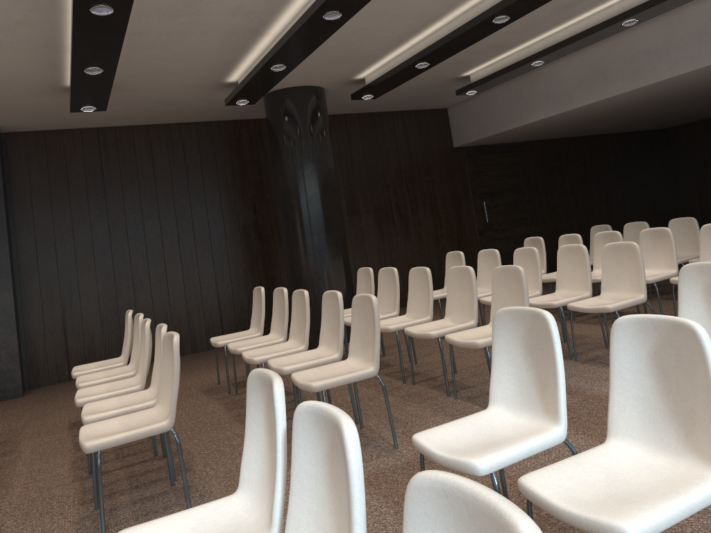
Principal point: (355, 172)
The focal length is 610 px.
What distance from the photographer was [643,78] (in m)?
7.01

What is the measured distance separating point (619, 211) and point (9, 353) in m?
10.5

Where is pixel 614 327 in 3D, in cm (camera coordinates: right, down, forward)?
(90, 54, 212)

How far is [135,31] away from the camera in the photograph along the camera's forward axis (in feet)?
16.1

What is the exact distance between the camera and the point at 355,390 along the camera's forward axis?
4.09 m

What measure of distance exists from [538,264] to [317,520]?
15.4 ft

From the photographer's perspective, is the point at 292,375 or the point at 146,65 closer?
the point at 292,375

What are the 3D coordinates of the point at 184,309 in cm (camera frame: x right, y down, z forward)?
(-230, 184, 818)

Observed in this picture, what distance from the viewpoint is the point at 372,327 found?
3890mm

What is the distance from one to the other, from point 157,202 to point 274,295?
3.28 metres

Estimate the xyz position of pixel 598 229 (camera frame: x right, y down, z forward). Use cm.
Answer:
(329, 77, 824)

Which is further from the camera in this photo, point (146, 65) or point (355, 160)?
point (355, 160)

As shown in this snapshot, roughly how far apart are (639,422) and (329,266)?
5.39 meters

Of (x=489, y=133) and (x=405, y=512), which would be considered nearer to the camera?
(x=405, y=512)

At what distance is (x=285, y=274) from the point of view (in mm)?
8850

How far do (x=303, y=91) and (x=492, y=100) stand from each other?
3388mm

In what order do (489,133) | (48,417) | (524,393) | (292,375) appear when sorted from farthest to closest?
(489,133)
(48,417)
(292,375)
(524,393)

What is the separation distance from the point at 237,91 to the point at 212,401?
10.0ft

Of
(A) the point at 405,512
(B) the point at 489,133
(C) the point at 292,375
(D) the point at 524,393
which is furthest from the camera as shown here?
(B) the point at 489,133

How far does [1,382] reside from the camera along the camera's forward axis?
270 inches

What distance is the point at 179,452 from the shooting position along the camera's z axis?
3.15 metres

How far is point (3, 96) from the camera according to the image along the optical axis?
20.1 ft

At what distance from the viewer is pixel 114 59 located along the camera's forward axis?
189 inches
